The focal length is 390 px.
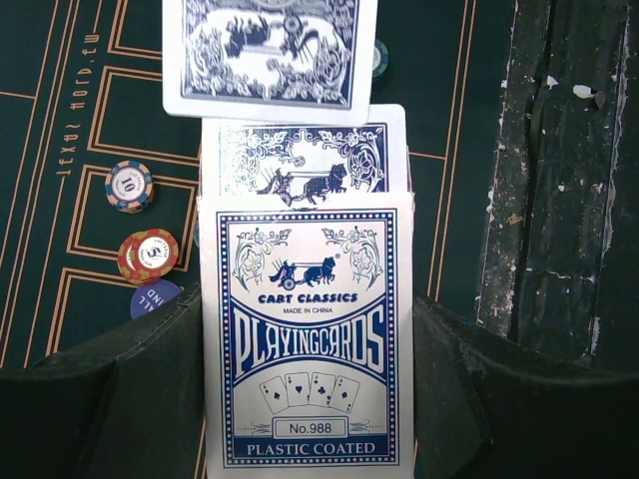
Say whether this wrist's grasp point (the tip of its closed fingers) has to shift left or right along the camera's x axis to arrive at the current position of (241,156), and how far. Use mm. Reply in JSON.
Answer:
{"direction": "left", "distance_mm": 20}

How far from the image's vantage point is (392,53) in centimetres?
34.8

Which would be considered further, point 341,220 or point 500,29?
point 500,29

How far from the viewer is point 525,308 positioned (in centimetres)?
33.6

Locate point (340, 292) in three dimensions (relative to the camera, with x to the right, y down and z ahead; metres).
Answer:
(0.009, 0.015, 0.118)

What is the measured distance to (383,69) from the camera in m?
0.332

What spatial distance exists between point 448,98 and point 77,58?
0.336 metres

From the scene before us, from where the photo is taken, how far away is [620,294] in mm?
332

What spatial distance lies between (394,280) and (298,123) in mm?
56

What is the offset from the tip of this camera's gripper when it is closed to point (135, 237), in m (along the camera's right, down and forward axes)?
(-0.144, -0.023, 0.172)

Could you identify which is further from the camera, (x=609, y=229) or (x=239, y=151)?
(x=609, y=229)

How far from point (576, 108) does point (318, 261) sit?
0.353 meters

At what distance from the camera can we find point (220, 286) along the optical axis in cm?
11.9

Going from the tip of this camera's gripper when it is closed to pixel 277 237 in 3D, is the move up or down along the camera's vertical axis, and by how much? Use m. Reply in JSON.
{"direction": "up", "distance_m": 0.020}

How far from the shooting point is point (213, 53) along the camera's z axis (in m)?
0.117

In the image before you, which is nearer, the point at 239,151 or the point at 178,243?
the point at 239,151

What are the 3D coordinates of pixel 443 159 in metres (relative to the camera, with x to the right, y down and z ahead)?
(0.115, -0.073, 0.340)

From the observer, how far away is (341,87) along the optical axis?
0.388ft

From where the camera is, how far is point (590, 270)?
1.101 ft

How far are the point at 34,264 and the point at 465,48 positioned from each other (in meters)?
0.426

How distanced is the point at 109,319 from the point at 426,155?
0.308m

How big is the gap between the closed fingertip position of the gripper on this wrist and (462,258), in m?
0.226

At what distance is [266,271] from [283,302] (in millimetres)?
11

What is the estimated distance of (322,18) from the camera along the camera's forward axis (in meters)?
0.114

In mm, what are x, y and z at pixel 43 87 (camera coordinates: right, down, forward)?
(-242, -140, 348)
